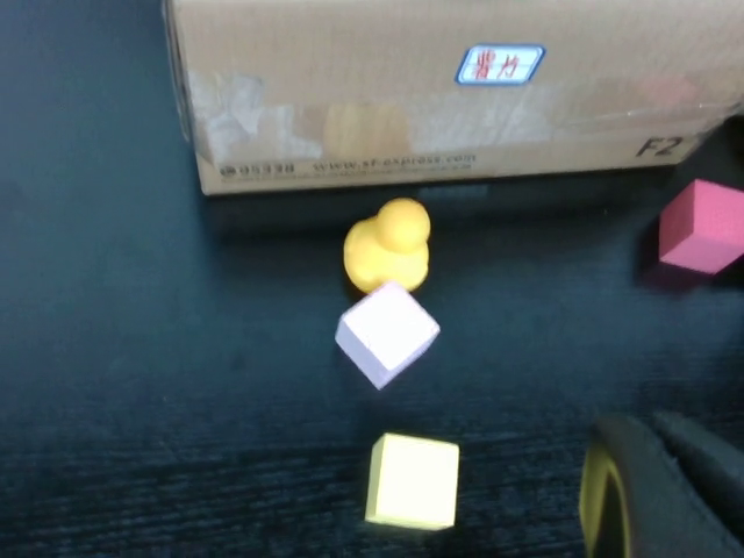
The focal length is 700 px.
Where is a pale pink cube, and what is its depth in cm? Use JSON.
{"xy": [386, 333], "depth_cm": 35.0}
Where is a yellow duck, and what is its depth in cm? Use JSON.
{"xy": [390, 244], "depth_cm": 37.5}
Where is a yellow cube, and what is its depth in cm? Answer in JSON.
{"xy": [413, 479], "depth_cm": 32.3}
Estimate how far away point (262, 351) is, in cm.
37.5
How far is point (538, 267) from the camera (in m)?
0.42
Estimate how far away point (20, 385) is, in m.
0.35
